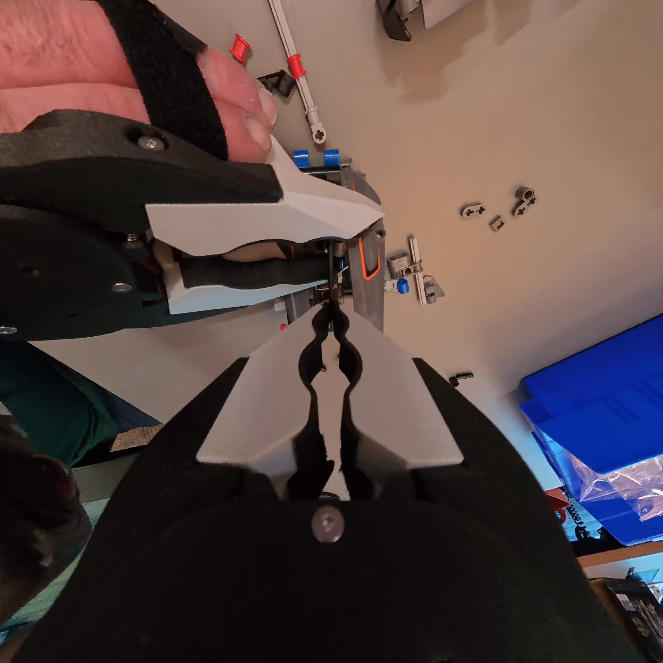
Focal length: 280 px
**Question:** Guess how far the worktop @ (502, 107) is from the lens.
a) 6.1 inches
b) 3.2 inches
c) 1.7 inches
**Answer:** a)

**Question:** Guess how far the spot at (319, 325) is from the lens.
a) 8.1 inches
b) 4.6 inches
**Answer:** b)

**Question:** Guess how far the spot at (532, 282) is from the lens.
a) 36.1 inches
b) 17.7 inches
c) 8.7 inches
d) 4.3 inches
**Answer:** c)

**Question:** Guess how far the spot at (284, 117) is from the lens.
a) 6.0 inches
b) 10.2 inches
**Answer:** a)

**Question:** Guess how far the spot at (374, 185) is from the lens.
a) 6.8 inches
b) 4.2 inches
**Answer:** a)

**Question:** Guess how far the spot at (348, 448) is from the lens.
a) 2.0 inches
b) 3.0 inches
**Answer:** b)

